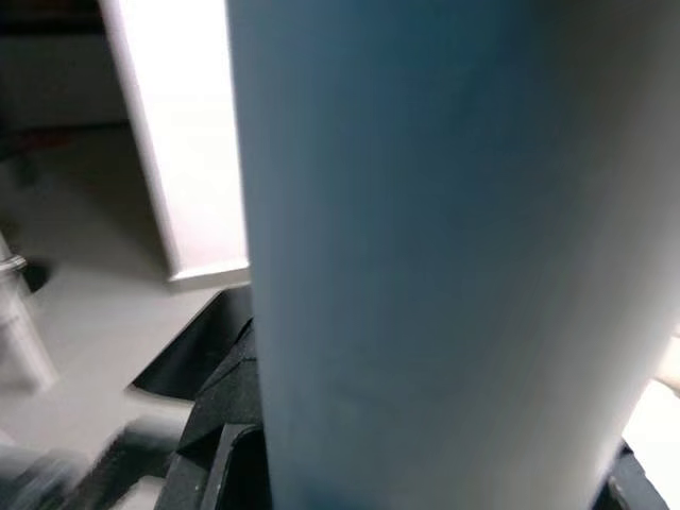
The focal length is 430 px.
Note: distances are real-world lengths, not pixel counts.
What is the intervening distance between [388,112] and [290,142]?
0.46 inches

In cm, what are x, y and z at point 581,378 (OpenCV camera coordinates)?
(2.8, 1.6, 5.3)

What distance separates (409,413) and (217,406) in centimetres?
2.9

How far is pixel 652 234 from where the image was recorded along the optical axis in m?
0.047

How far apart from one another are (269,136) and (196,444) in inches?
1.76

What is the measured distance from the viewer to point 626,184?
0.044 metres

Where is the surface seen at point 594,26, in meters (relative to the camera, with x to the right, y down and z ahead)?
(0.021, -0.020, 0.038)

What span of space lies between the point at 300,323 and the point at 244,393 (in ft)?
0.062

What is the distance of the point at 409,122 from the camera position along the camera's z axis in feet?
0.139

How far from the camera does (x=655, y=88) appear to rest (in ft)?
0.134

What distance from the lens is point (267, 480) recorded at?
0.214 ft

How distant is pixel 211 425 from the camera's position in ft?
0.205

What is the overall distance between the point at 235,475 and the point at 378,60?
57mm

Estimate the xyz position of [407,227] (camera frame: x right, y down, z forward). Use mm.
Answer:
(6, -2, 46)

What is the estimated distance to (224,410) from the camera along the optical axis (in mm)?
64

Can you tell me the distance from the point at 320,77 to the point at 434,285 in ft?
0.082

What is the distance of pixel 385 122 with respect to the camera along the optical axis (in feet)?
0.141

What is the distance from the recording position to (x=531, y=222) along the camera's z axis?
44 millimetres
